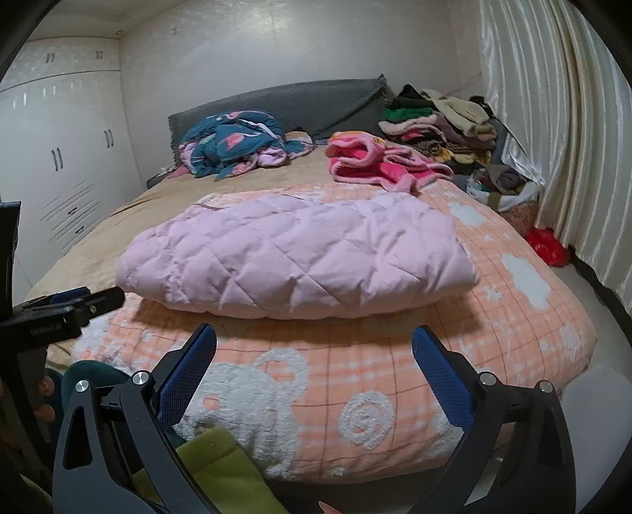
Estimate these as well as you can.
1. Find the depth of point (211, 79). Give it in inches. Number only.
72.8
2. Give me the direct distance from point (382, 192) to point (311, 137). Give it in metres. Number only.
1.542
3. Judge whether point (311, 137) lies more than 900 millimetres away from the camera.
Yes.
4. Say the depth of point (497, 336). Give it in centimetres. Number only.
25.5
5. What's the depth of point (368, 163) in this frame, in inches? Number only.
34.3
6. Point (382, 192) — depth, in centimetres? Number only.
76.8
